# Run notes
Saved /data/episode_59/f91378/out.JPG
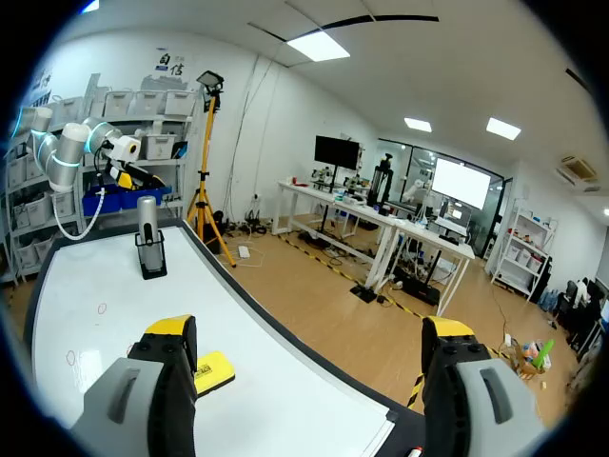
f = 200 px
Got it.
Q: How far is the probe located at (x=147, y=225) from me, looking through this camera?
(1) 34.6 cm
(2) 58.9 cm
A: 1
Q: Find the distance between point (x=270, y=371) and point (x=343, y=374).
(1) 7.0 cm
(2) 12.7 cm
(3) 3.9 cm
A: 2
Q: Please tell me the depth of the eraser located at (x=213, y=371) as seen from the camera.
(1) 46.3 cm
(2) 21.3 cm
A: 2
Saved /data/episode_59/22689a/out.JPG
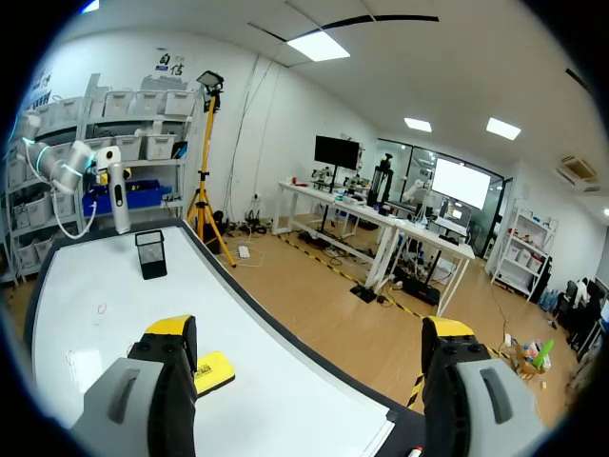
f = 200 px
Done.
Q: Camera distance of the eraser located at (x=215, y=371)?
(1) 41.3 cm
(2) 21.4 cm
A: 2
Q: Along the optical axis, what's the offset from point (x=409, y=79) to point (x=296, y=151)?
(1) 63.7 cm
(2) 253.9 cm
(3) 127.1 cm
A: 3
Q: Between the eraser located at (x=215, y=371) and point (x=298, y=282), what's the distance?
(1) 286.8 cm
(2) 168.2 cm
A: 2
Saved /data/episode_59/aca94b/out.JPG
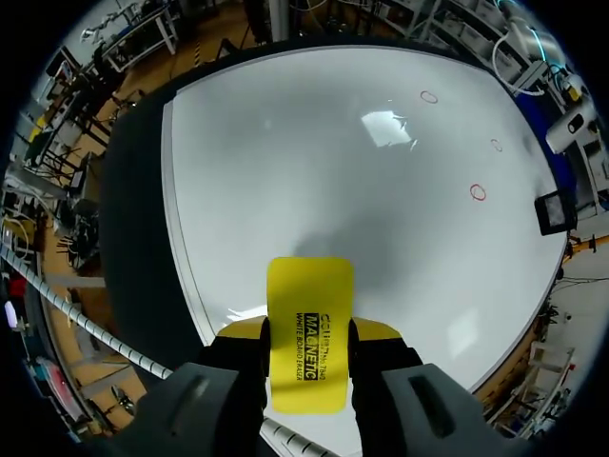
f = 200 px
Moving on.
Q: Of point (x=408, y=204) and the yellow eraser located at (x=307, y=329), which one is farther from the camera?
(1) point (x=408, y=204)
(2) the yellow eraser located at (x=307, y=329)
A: 1
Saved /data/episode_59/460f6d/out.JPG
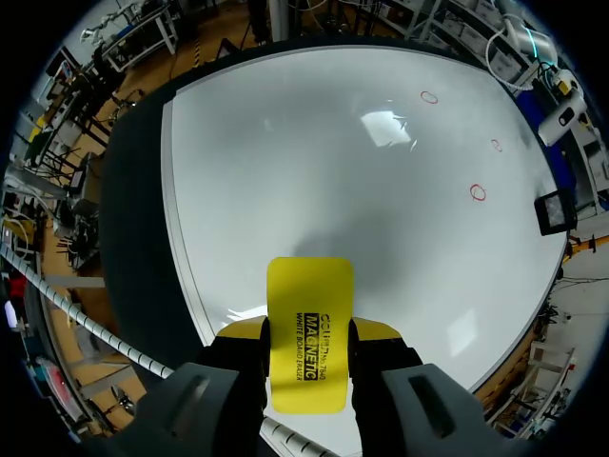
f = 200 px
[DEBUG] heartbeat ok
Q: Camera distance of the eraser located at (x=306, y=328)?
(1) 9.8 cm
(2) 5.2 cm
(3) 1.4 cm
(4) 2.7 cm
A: 1
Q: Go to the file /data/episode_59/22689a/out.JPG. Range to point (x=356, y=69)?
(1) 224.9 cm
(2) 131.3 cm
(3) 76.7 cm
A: 1
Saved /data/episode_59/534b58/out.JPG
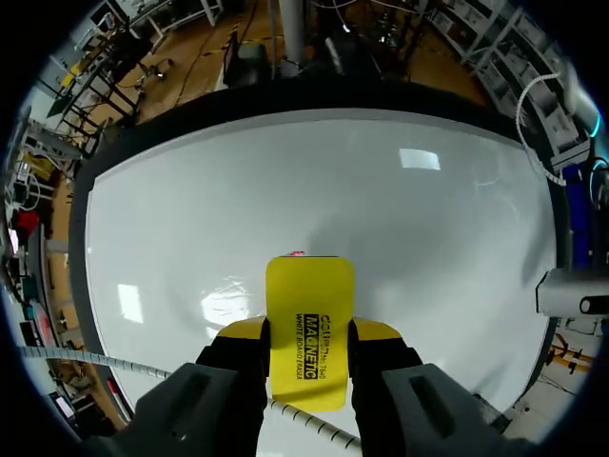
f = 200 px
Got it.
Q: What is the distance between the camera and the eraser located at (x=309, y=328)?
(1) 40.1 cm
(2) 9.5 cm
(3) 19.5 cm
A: 2
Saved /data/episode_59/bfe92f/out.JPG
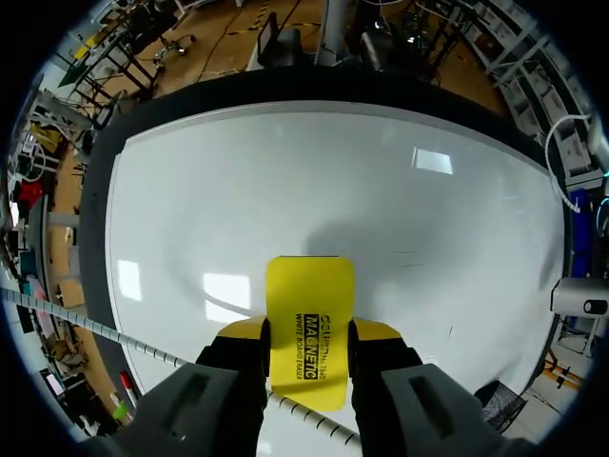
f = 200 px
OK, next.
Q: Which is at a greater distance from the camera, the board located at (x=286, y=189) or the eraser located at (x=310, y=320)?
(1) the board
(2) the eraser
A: 1
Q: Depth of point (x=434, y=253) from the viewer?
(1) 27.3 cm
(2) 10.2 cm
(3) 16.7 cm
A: 3
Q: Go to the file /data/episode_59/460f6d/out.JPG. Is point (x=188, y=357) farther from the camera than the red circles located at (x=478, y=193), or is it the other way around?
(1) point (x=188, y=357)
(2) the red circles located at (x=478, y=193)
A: 2
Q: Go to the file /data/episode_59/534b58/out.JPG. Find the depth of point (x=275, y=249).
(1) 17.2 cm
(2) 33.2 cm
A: 1
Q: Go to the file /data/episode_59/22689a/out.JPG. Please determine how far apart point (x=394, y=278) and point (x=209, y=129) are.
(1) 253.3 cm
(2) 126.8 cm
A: 1
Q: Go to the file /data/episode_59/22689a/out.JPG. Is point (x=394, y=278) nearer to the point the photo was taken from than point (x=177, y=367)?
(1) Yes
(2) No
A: 2
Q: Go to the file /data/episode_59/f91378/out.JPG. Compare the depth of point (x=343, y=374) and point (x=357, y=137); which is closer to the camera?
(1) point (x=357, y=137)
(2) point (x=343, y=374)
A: 2
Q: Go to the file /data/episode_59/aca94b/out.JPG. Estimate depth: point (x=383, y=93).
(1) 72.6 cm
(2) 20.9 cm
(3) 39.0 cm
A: 2
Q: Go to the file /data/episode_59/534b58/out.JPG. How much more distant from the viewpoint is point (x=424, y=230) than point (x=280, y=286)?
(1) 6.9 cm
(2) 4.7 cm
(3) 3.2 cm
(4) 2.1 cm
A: 1
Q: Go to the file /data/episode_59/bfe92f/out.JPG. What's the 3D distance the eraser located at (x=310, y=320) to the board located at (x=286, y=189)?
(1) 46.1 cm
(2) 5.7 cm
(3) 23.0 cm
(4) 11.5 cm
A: 4
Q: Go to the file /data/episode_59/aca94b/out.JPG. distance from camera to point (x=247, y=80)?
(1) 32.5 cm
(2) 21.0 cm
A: 2
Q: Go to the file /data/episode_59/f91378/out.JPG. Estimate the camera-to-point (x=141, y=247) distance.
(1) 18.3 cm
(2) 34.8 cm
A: 2
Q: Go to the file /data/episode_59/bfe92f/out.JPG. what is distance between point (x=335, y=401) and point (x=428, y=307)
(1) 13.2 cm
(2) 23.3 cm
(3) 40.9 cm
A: 1
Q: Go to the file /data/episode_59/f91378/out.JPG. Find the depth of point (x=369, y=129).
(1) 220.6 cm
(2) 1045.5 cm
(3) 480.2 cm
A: 3
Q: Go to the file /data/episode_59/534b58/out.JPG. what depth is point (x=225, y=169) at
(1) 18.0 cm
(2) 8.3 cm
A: 1
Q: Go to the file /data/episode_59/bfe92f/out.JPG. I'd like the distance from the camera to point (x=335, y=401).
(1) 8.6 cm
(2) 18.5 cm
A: 1
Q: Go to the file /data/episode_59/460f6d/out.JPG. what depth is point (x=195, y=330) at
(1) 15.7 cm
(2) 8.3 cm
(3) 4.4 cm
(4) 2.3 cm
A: 1
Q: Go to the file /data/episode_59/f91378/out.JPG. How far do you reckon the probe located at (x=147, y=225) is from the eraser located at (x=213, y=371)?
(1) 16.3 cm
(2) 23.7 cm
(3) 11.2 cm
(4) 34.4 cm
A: 4
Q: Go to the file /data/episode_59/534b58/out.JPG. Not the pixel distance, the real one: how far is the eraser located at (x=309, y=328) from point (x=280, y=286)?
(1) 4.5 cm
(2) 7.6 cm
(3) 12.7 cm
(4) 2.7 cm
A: 4
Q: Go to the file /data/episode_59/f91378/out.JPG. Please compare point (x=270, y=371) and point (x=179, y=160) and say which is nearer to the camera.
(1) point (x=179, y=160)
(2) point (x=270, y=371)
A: 2
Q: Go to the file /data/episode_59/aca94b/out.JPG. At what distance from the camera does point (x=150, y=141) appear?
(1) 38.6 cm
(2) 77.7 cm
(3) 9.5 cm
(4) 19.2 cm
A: 4
